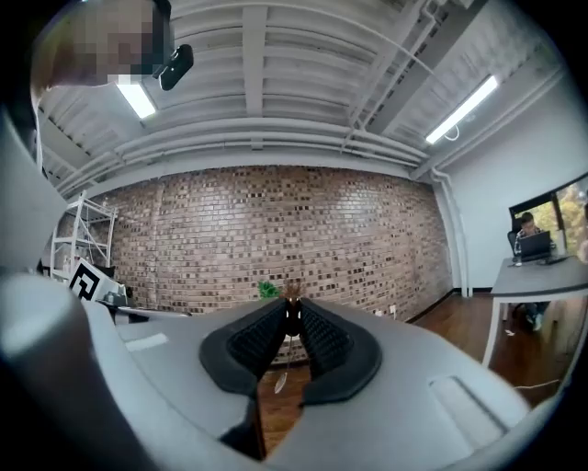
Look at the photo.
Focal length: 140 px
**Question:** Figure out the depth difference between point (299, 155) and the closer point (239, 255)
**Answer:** It's 0.41 m deeper.

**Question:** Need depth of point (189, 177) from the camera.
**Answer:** Around 1.43 m.

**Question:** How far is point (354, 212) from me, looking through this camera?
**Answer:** Close to 1.67 m.

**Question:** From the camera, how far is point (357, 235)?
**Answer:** About 1.60 m.

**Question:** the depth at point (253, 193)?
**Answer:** That's 1.51 m.

